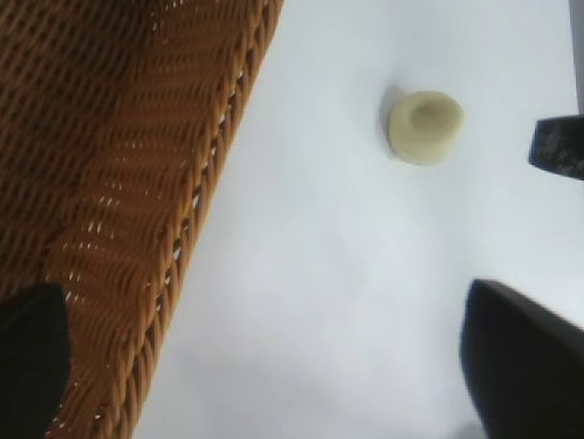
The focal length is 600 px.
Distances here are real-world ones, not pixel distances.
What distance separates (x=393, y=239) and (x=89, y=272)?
262mm

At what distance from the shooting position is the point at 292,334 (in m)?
0.412

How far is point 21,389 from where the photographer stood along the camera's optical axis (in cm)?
10.2

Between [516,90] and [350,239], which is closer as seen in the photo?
[350,239]

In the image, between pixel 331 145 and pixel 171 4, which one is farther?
pixel 331 145

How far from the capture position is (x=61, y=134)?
0.305 metres

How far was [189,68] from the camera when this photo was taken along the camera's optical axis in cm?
29.4

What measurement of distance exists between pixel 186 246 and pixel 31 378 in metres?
0.151

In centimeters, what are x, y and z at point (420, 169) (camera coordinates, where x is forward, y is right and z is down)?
(50.1, 10.6, -4.2)

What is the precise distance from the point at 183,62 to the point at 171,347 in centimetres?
16.2

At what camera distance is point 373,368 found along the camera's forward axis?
46.5 centimetres

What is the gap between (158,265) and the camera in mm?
251

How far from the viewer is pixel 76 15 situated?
308 millimetres

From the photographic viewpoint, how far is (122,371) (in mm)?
240

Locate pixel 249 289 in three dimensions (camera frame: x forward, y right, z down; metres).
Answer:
(0.388, -0.027, 0.045)

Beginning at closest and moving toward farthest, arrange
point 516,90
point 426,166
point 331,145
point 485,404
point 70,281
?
point 485,404 → point 70,281 → point 331,145 → point 426,166 → point 516,90

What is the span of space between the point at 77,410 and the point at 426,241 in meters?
0.335

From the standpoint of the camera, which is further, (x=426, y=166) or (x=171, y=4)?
(x=426, y=166)

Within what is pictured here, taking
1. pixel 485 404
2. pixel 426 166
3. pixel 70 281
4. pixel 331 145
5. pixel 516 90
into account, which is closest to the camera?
pixel 485 404

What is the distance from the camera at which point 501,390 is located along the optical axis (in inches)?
4.34

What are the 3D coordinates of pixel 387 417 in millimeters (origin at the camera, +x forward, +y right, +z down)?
(475, 73, 152)

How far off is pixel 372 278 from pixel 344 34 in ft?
0.601

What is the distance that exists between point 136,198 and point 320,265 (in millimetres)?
179
